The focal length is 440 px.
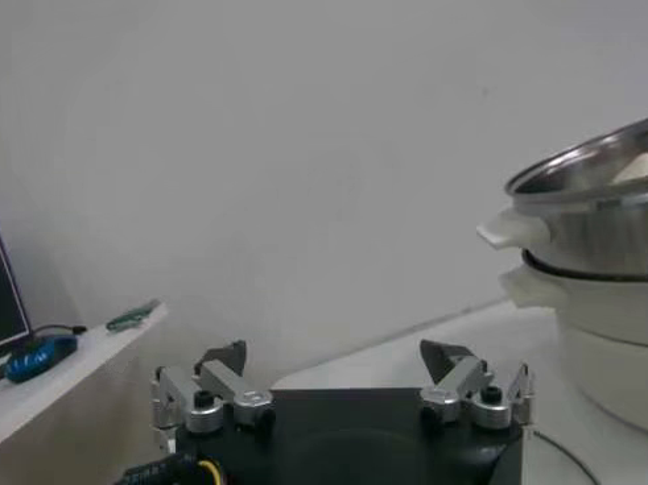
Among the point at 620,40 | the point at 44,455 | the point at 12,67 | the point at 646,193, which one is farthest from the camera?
the point at 44,455

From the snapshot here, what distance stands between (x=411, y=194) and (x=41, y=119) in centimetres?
63.9

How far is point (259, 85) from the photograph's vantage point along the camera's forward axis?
0.69 m

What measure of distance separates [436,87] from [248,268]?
41.9 cm

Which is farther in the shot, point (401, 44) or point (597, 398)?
point (401, 44)

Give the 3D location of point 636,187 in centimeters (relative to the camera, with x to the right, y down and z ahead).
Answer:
(20.3, -3.5, 28.5)

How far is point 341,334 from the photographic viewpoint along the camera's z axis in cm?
75.4

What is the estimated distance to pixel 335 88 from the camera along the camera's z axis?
26.69 inches

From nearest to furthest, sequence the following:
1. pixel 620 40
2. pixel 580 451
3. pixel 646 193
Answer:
pixel 646 193 → pixel 580 451 → pixel 620 40

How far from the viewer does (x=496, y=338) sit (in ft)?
2.00

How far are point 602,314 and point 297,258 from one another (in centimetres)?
47.3

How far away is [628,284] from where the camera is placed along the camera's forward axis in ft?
1.01

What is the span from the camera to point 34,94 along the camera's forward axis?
2.357 feet

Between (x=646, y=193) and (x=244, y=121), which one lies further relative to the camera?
(x=244, y=121)

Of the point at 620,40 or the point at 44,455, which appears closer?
the point at 620,40

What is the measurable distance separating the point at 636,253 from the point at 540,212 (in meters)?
0.08

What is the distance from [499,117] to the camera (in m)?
0.67

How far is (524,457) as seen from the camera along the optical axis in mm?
379

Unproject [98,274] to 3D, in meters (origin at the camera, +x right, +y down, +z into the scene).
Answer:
(-0.410, 0.059, 0.771)

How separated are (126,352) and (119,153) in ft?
1.20

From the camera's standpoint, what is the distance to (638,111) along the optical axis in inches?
25.81

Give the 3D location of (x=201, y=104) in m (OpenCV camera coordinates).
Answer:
(-0.200, -0.223, 0.699)

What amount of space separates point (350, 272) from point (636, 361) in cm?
44.5
